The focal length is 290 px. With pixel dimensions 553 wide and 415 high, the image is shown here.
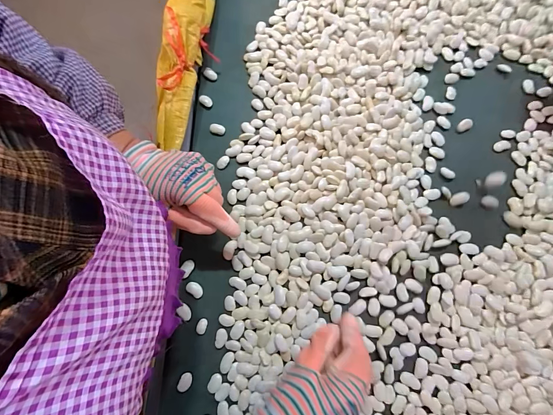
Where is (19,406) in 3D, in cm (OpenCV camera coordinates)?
(-12.1, 9.3, 13.8)

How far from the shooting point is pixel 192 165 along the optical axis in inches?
12.14

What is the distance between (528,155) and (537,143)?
2.3 cm

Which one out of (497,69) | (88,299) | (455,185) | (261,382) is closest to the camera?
(88,299)

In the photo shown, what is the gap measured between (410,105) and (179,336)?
439 millimetres

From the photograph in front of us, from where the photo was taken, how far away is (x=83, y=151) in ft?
0.578

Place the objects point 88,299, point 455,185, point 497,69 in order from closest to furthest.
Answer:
point 88,299 → point 455,185 → point 497,69

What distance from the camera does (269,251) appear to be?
0.380 meters

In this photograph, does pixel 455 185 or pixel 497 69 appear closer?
pixel 455 185

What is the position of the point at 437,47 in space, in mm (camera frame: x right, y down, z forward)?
(243, -242, 444)

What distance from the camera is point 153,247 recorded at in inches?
8.90

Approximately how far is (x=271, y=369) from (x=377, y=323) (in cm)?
14.2

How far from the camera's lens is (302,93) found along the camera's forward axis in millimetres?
420

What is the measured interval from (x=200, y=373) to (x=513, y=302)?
1.291 ft

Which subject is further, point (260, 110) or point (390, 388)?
point (260, 110)

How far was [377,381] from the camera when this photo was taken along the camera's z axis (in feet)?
1.153

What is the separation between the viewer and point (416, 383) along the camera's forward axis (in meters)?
0.353

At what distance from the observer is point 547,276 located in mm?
365

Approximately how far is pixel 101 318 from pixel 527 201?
48.9 cm

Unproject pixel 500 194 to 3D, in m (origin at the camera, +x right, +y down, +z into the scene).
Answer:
(0.297, -0.017, 0.389)

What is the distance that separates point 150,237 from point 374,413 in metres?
0.330

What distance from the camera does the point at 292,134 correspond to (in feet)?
1.327

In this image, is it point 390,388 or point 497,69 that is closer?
point 390,388
